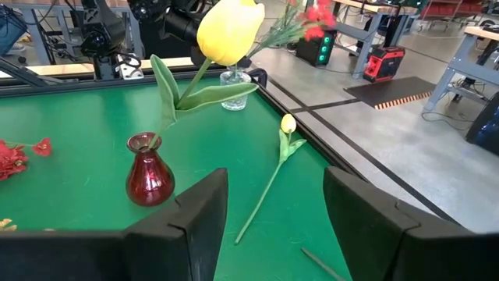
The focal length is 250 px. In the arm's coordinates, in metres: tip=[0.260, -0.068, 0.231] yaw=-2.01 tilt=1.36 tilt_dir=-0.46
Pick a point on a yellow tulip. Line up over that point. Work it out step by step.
Yellow tulip: pixel (231, 30)
Spot straight below the gripper: below the image
Error right in the image ~ -0.025 m
Error up in the image ~ 0.087 m
Image right, in the arm's axes = (cos(yaw), sin(yaw)) = (cos(-2.01), sin(-2.01)) = (-0.425, -0.905)
Image up, in the arm's axes = (-sin(yaw), cos(yaw)) = (0.905, -0.425)
Move = error right * image right + error up * image up = -0.025 * (-0.425, -0.905) + 0.087 * (0.905, -0.425) = (0.089, -0.014) m
Goal = tip + move = (0.260, -0.068) + (0.089, -0.014) = (0.349, -0.082) m
Distance to move = sqrt(0.089**2 + (-0.014)**2) = 0.090 m
Lined up before moving (within 0.02 m)? 0.090 >= 0.02, so no
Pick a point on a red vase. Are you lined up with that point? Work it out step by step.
Red vase: pixel (150, 170)
Spot straight below the gripper: below the image
Error right in the image ~ -0.132 m
Error up in the image ~ 0.183 m
Image right, in the arm's axes = (cos(yaw), sin(yaw)) = (cos(-2.01), sin(-2.01)) = (-0.425, -0.905)
Image up, in the arm's axes = (-sin(yaw), cos(yaw)) = (0.905, -0.425)
Move = error right * image right + error up * image up = -0.132 * (-0.425, -0.905) + 0.183 * (0.905, -0.425) = (0.222, 0.042) m
Goal = tip + move = (0.260, -0.068) + (0.222, 0.042) = (0.482, -0.026) m
Distance to move = sqrt(0.222**2 + 0.042**2) = 0.226 m
Lined up (within 0.02 m)? 0.226 >= 0.02, so no
